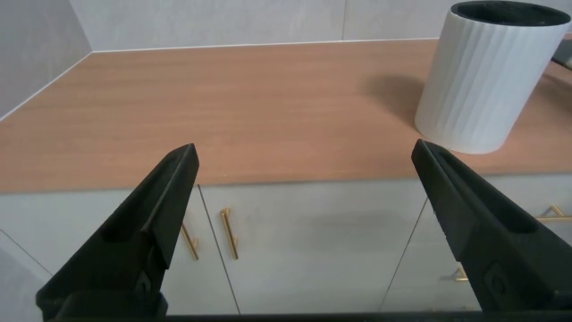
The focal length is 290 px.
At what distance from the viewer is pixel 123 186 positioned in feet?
1.507

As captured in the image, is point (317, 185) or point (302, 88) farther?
point (302, 88)

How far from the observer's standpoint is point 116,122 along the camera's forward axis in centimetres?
58.2

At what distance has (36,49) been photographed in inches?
27.27

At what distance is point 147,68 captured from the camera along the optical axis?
0.803 meters

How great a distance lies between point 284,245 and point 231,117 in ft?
0.953

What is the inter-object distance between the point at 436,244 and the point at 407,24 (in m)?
0.677

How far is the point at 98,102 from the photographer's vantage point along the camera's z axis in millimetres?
651

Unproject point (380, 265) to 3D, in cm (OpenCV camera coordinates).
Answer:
(22.8, 24.2, 69.4)

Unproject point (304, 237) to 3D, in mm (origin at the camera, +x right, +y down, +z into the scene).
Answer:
(39, 150, 599)

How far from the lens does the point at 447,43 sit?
434 millimetres

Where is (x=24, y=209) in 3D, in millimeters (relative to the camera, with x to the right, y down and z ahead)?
(-472, 81, 516)

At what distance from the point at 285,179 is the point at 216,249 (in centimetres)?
27.3

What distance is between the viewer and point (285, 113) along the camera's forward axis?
60.4 cm

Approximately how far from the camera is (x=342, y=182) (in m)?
0.488

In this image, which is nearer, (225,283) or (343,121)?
(343,121)

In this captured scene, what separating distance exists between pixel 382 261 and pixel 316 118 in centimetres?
37.4

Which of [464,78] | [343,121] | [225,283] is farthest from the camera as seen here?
[225,283]

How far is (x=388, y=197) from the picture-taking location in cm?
52.0

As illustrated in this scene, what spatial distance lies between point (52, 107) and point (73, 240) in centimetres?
29.8

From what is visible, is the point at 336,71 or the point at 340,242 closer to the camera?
the point at 340,242

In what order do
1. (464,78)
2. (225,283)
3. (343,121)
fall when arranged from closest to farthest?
(464,78) < (343,121) < (225,283)

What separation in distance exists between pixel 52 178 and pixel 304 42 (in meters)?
0.769
